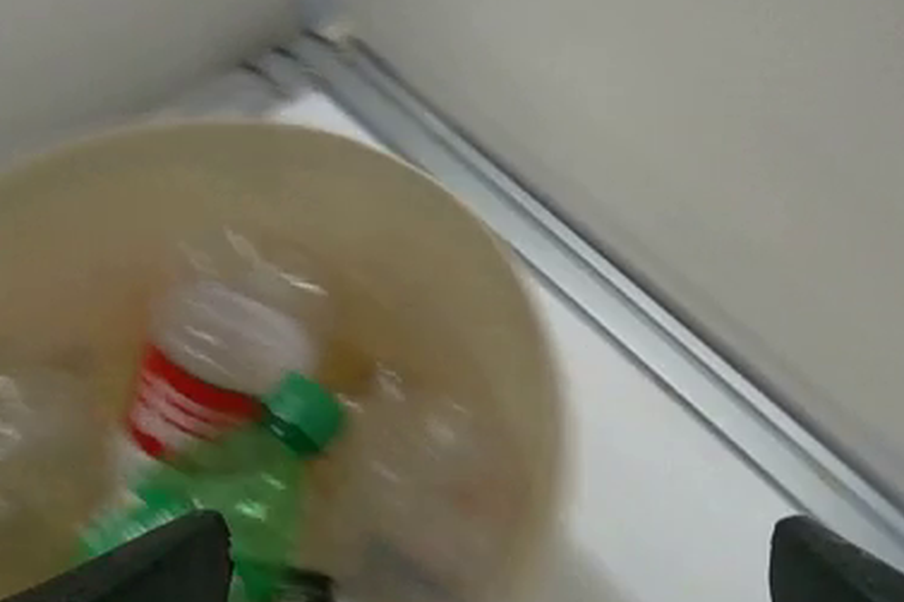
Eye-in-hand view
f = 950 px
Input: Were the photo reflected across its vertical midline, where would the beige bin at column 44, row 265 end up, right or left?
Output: right
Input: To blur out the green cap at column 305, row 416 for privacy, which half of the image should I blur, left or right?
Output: left
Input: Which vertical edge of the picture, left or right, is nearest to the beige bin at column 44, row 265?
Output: left
